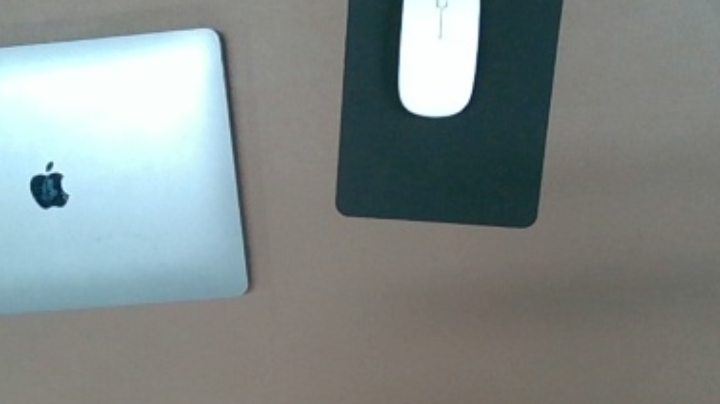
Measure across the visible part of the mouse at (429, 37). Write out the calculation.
True span ≈ 5.9 cm
Edge pixels: (400, 36), (477, 41)
Span in pixels = √((477 − 400)² + (41 − 36)²) = 77 px
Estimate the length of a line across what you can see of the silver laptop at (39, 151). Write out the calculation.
True span ≈ 21.1 cm
Edge pixels: (29, 47), (54, 308)
Span in pixels = √((54 − 29)² + (308 − 47)²) = 262 px
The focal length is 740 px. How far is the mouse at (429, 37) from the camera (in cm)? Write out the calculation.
Depth = focal length × true span / span in pixels = 740 × 5.9 / 77 = 56.7 cm
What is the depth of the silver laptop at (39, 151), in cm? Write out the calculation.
Depth = focal length × true span / span in pixels = 740 × 21.1 / 262 = 59.6 cm
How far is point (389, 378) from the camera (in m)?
0.637
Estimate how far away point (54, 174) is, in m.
0.590
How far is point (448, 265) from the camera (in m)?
0.614
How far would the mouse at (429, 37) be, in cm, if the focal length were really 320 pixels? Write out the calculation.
Depth = focal length × true span / span in pixels = 320 × 5.9 / 77 = 24.5 cm
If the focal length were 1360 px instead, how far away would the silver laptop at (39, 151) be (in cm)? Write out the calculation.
Depth = focal length × true span / span in pixels = 1360 × 21.1 / 262 = 109.5 cm
